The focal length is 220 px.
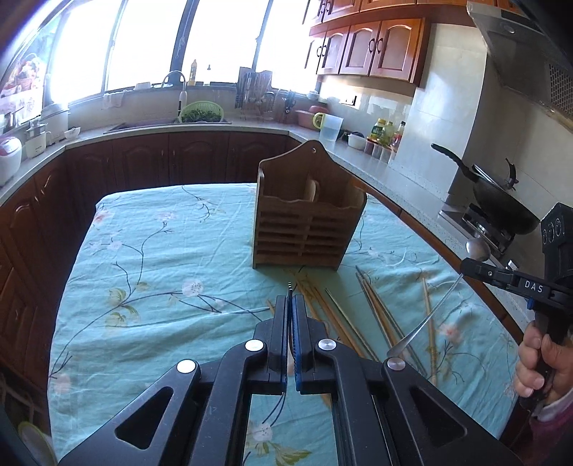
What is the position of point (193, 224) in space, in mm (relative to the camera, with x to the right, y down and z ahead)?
(-189, -41, 434)

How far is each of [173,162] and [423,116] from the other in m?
1.394

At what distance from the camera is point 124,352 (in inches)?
7.64

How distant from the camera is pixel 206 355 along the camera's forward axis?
22.5cm

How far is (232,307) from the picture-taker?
291 millimetres

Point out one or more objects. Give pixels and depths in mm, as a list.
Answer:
- wooden utensil holder (308, 212): 316 mm
- floral teal tablecloth (154, 251): 349 mm

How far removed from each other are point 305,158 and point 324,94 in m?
1.816

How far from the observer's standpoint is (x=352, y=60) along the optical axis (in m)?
1.122

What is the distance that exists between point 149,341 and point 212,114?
1.557 metres

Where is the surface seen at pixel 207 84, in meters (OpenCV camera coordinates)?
(-0.586, -1.188, 1.305)

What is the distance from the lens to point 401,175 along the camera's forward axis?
1.045 meters

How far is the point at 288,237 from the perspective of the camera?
0.344 meters

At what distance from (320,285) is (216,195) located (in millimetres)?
356

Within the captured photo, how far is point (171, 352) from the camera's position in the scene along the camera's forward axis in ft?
0.706

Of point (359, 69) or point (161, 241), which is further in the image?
point (359, 69)

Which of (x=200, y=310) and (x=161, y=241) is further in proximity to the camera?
(x=161, y=241)

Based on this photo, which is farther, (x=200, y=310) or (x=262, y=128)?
(x=262, y=128)

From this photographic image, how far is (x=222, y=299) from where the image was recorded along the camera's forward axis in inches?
11.76
